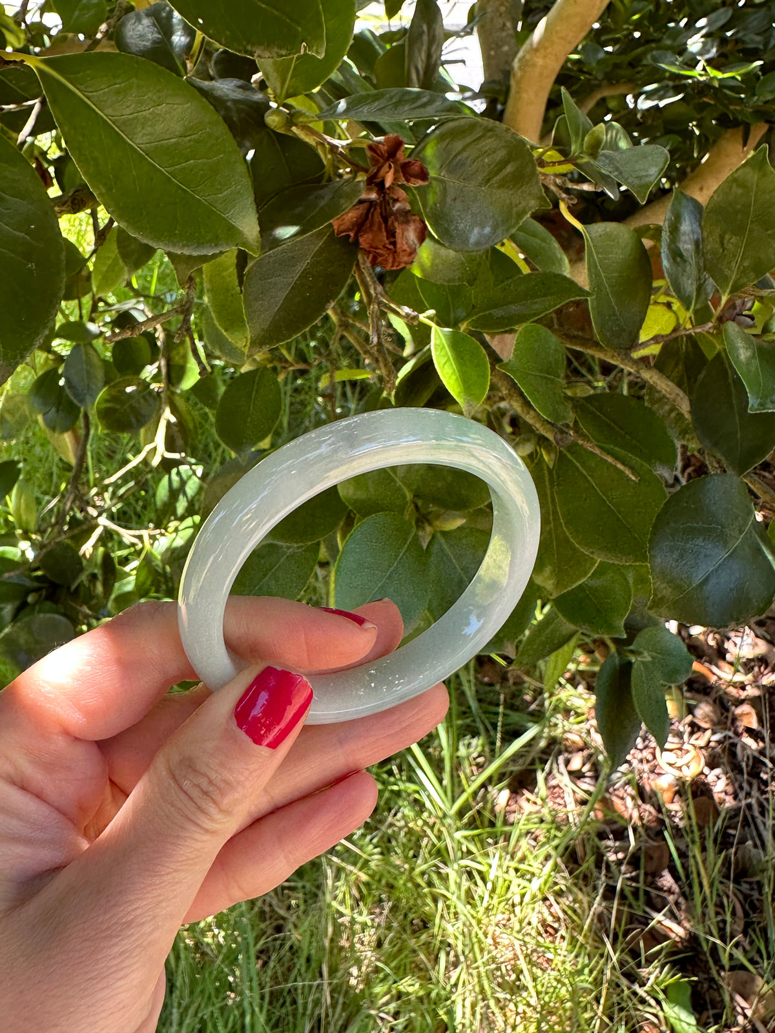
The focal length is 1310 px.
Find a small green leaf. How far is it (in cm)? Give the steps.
Pixel: (476, 183)
Edges: (473, 119), (480, 250)
Size in pixels = sqrt((480 - 473)^2 + (250 - 119)^2) = 131 px
Physical size ≈ 3.7 cm
Distance = focal length * physical size / size in pixels = 1310 * 3.7 / 131 = 37.0 cm
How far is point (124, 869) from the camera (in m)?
0.38
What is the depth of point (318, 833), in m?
0.51
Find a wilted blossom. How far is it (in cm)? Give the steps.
Pixel: (387, 208)
Edges: (382, 266), (392, 134)
Size in pixels = sqrt((392 - 382)^2 + (266 - 134)^2) = 132 px
Physical size ≈ 3.9 cm
Distance = focal length * physical size / size in pixels = 1310 * 3.9 / 132 = 38.7 cm
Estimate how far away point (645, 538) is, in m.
0.41
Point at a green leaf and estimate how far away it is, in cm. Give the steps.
Pixel: (151, 152)
Edges: (58, 57), (250, 249)
Size in pixels = sqrt((250 - 58)^2 + (249 - 57)^2) = 272 px
Physical size ≈ 7.1 cm
Distance = focal length * physical size / size in pixels = 1310 * 7.1 / 272 = 34.2 cm
